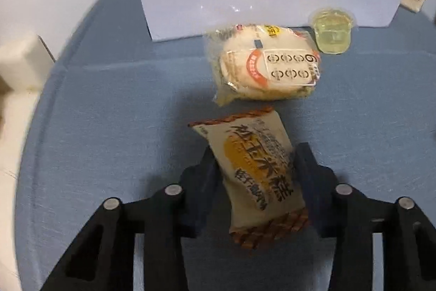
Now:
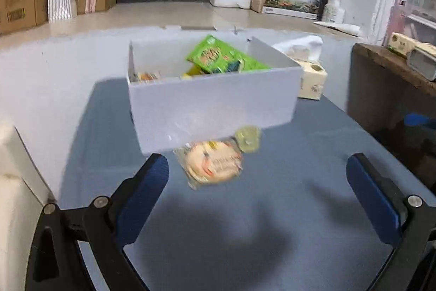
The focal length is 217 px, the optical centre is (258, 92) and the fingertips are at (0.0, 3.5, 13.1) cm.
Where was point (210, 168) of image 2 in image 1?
[262, 71]
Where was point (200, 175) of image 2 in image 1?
[240, 82]
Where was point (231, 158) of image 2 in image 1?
[303, 56]
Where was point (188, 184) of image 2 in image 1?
[216, 95]
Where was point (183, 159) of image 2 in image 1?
[216, 48]
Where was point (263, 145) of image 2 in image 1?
[354, 49]
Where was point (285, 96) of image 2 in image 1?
out of view
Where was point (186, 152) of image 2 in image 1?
[223, 37]
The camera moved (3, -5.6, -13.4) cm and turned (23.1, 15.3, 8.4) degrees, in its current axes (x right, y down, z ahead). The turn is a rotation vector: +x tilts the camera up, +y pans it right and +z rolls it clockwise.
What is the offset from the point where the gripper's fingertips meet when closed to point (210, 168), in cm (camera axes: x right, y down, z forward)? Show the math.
Match in image 1: (262, 71)
Lens distortion: small
Without the rotation = (262, 71) rotated by (-23.1, -15.3, -8.4) degrees = (205, 166)
Parallax in x = 205 - 210 = -5 px, too small to triangulate
Estimated depth ~ 27.0 cm
Right of the camera ~ -6.4 cm
Down from the camera ~ 10.1 cm
From the fingertips = (right, down, depth) - fingertips = (-6.4, 10.1, 27.0) - (0.0, 3.5, 13.1) = (-6.4, 6.6, 13.9) cm
Between the fingers? no
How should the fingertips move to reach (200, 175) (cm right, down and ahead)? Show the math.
Match in image 1: (240, 82)
Lens distortion: too large to triangulate
Estimated depth ~ 26.2 cm
Right of the camera ~ -7.7 cm
Down from the camera ~ 10.9 cm
From the fingertips = (right, down, depth) - fingertips = (-7.7, 10.9, 26.2) - (0.0, 3.5, 13.1) = (-7.7, 7.4, 13.1) cm
Between the fingers? no
